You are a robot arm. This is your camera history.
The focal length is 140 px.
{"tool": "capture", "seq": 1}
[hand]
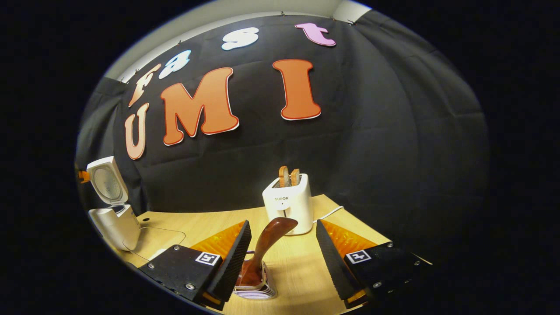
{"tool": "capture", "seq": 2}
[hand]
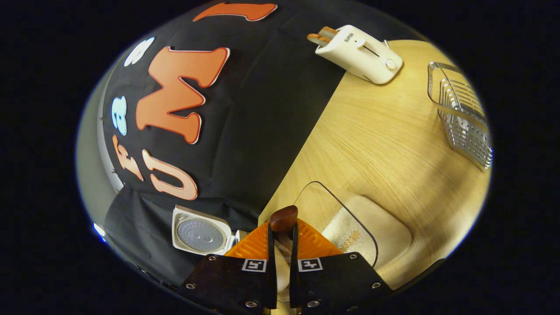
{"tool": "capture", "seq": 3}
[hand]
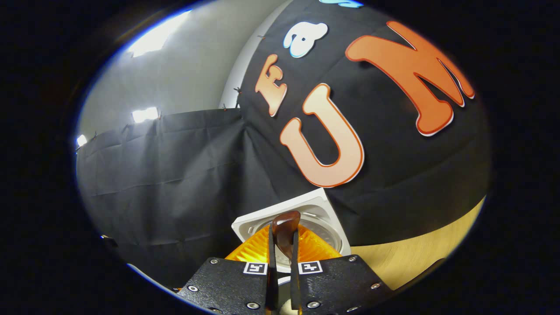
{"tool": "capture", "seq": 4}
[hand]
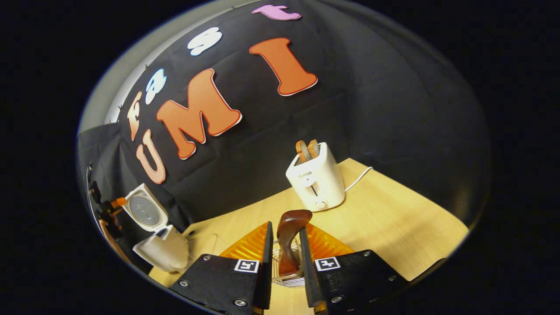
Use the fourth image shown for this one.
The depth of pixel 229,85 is 13in.
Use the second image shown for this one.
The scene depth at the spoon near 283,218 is 4in.
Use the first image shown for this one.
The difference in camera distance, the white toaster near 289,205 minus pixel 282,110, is -6in.
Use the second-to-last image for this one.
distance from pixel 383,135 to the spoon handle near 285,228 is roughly 12in
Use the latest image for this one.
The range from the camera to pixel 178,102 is 12in.
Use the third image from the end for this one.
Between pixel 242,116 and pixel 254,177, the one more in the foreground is pixel 242,116.
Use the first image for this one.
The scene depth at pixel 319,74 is 19in.
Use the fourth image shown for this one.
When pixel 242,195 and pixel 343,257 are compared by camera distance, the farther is pixel 242,195.
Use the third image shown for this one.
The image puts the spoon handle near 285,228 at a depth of 4in.
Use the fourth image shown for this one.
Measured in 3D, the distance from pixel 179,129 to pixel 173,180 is 8in.
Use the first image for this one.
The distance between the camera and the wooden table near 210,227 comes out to 17in.
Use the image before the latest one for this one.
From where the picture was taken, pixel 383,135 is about 10in away.
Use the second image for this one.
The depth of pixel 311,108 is 17in.
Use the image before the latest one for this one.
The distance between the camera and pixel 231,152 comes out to 34in.
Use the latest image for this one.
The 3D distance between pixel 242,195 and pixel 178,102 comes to 16in.
